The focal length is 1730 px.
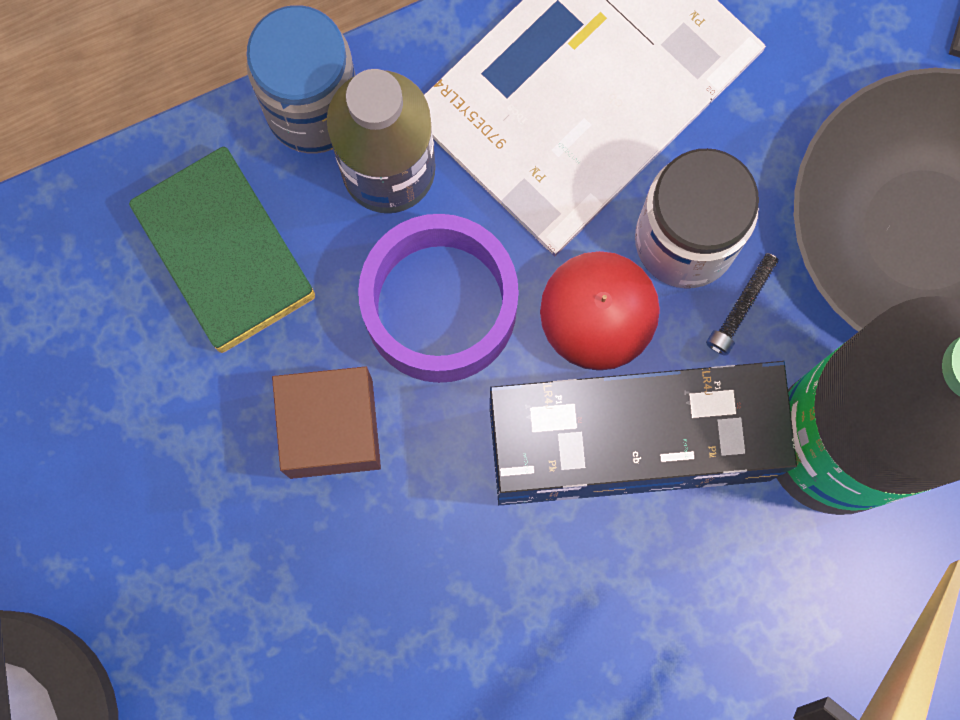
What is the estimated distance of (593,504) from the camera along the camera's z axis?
3.406 feet

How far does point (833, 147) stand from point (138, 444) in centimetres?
45.6

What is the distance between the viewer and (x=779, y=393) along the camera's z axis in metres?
0.953

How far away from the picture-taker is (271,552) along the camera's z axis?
103.4 cm

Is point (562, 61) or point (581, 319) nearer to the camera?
point (581, 319)

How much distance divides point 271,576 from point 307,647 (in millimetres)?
47

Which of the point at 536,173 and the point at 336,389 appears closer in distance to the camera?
the point at 336,389

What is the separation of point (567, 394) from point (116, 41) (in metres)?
1.208

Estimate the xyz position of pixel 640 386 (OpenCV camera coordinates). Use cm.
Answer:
(8.9, 1.5, 95.4)

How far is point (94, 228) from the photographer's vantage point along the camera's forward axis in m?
1.065

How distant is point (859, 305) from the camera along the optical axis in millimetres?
1036

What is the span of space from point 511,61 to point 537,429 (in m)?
0.254

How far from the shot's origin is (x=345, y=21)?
2.001 meters

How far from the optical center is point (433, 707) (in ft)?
3.345

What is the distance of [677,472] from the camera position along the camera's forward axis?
3.105 feet

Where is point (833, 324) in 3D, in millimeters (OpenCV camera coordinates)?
(216, -22, 1055)

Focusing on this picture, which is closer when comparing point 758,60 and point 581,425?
point 581,425
